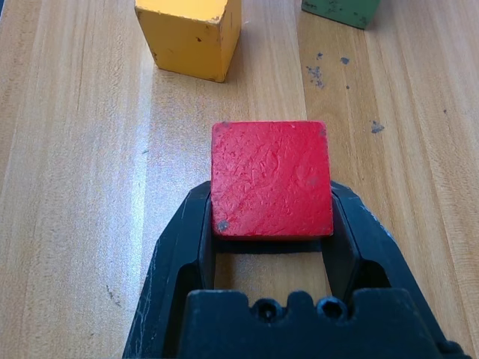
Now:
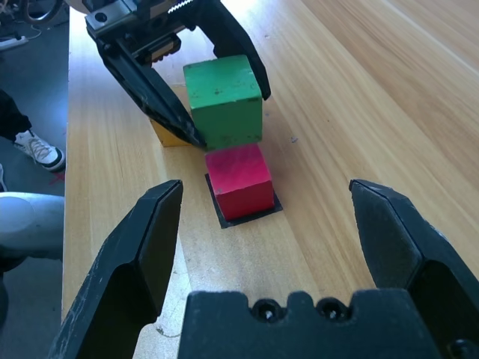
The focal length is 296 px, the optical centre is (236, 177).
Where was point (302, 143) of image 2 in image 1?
[388, 136]
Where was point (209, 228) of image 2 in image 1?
hidden
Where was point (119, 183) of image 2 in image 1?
[70, 111]
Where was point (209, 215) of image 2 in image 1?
hidden
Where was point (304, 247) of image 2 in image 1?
hidden
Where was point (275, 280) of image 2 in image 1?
out of view
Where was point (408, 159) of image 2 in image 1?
out of view
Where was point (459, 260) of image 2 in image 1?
on the gripper
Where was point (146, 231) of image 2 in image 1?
on the gripper
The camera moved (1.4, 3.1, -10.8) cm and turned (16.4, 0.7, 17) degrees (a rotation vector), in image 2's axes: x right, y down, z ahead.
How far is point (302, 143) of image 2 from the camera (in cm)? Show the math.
In image 1: (388, 136)
Lens distortion: small
With the camera's turn undone = (388, 136) rotated by (-16.4, -0.7, -17) degrees = (375, 179)
Disparity in x = 375 − 302 = 73 px
Pixels from centre = 375 − 236 = 139 px
Depth = (focal length × move right − pixels from centre × move ahead) ÷ disparity = (296 × 1.4 − 139 × (-10.8)) ÷ 73 = (414.4 − (-1501.2)) ÷ 73 = 1915.6 ÷ 73 = 26.2 cm
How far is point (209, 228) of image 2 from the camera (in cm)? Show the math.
In image 1: hidden, so can't triangulate
Depth ≈ 22.9 cm
